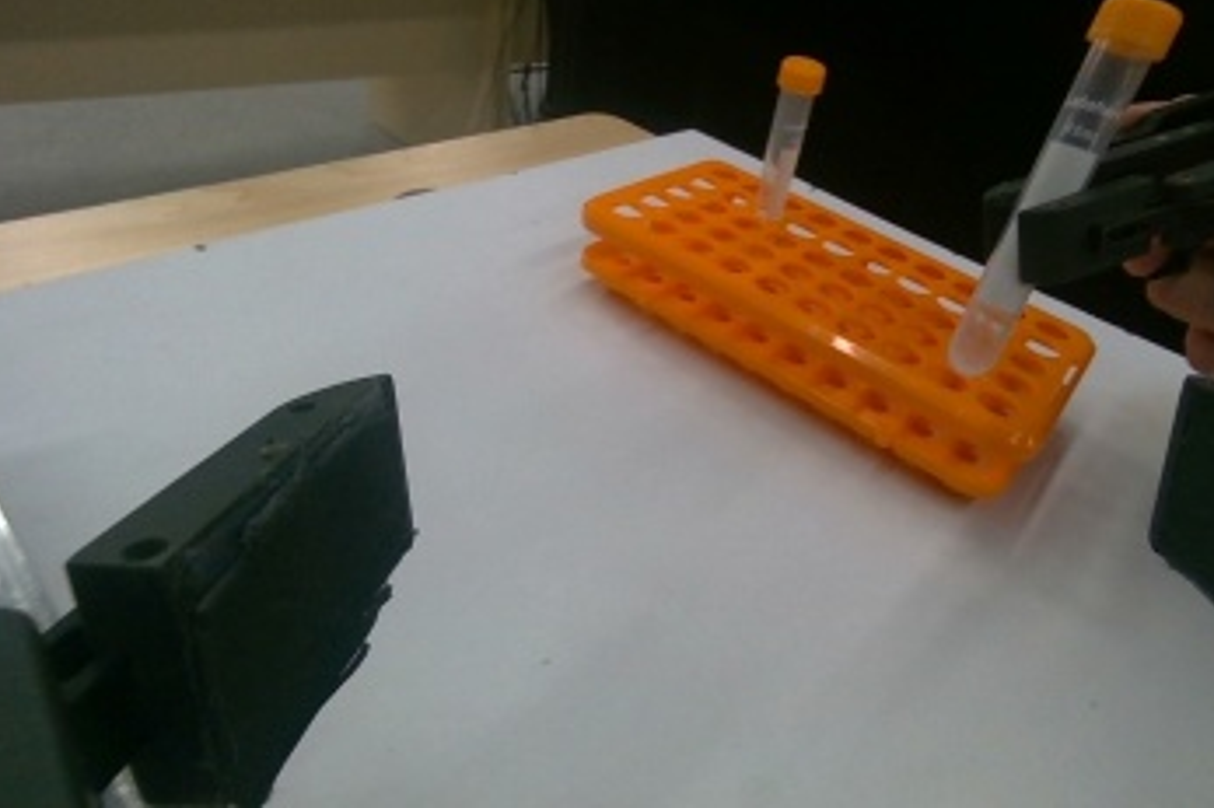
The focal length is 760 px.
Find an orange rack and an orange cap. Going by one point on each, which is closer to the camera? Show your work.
Orange rack: pixel (799, 292), depth: about 35.5 cm
Orange cap: pixel (1138, 22), depth: about 20.5 cm
Compare the depths: 20.5 < 35.5
Answer: orange cap
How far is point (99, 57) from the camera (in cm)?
124.9
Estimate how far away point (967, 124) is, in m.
1.072
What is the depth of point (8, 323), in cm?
30.5
